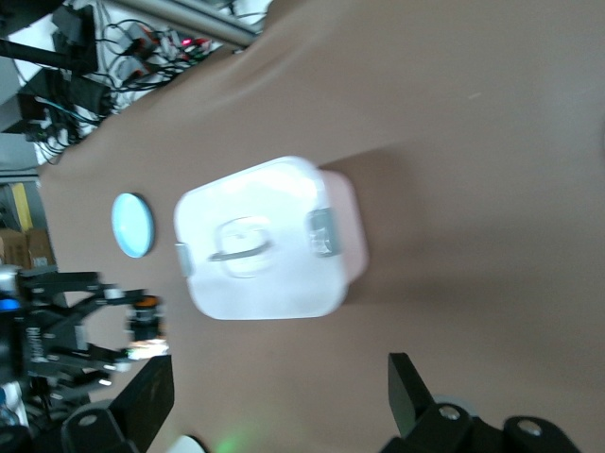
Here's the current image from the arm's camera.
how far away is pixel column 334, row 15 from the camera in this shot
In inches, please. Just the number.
23.9
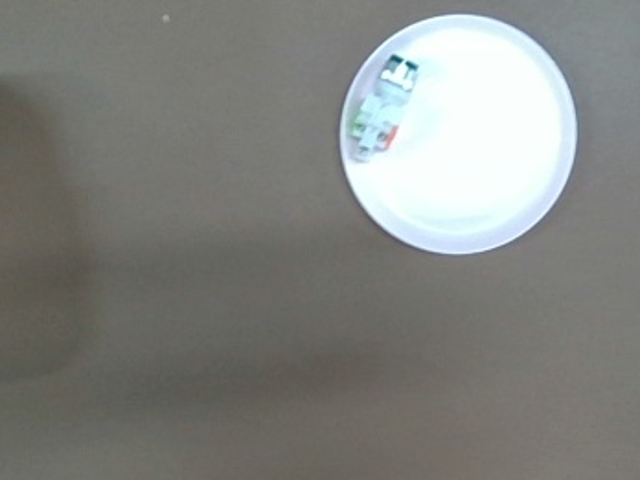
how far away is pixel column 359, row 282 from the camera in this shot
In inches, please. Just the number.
23.8
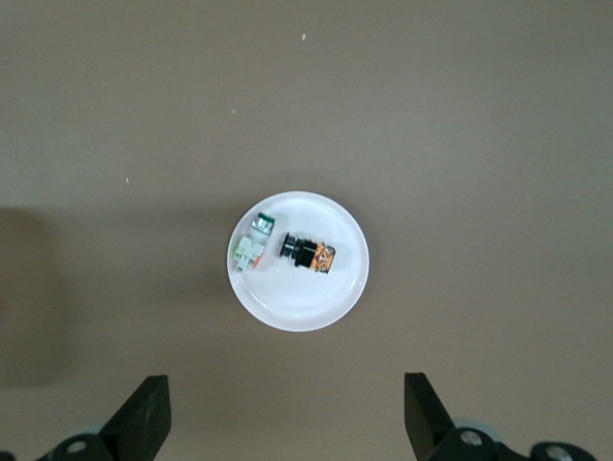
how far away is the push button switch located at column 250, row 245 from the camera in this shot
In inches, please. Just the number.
19.6
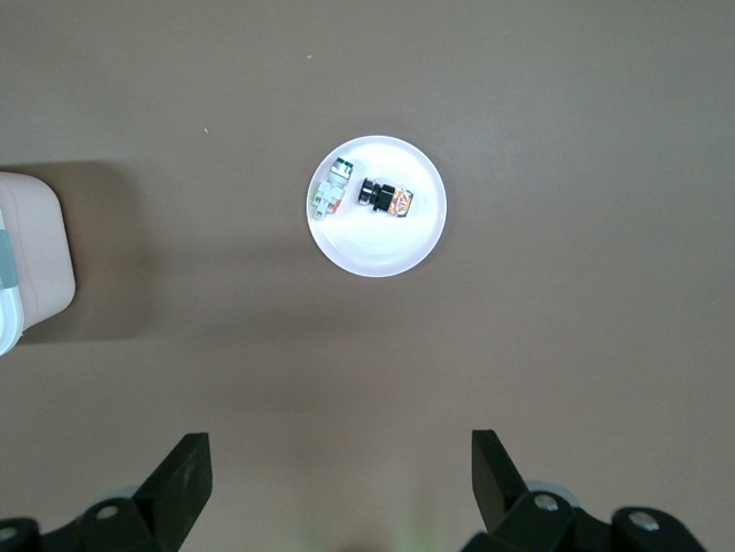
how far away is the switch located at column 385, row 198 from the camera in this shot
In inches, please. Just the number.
22.8
